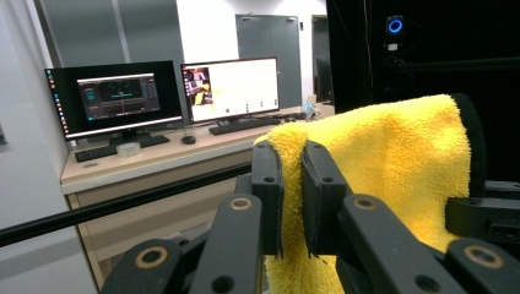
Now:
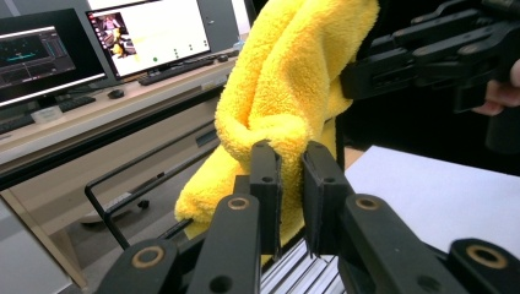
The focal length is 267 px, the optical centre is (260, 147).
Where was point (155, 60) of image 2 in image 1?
[227, 111]
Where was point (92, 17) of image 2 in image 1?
[185, 69]
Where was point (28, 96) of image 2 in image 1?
[117, 127]
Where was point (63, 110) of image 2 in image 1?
[141, 147]
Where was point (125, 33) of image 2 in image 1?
[208, 85]
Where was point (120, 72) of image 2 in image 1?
[195, 118]
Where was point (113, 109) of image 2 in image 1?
[183, 155]
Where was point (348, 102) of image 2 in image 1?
moved
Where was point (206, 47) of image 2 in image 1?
[275, 105]
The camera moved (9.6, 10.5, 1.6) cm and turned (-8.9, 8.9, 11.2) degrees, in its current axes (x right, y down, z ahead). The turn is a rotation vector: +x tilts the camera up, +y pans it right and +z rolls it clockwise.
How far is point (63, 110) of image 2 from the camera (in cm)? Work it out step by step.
Match in image 1: (141, 147)
Lens distortion: small
Without the rotation = (141, 147) rotated by (8.9, -8.9, -11.2) degrees = (85, 133)
Shift in y = 133 - 110 = 23 px
Pixels from centre = 133 - 147 = -14 px
Depth = (focal length * move down - pixels from centre * move ahead) / shift = (267 * 10.5 - (-14) * 1.6) / 23 = (2803.5 - (-22.4)) / 23 = 2825.9 / 23 = 122.9 cm
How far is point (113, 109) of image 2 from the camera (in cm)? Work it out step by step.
Match in image 1: (183, 155)
Lens distortion: small
Without the rotation = (183, 155) rotated by (8.9, -8.9, -11.2) degrees = (135, 133)
Shift in y = 133 - 109 = 24 px
Pixels from centre = 133 - 147 = -14 px
Depth = (focal length * move down - pixels from centre * move ahead) / shift = (267 * 10.5 - (-14) * 1.6) / 24 = (2803.5 - (-22.4)) / 24 = 2825.9 / 24 = 117.7 cm
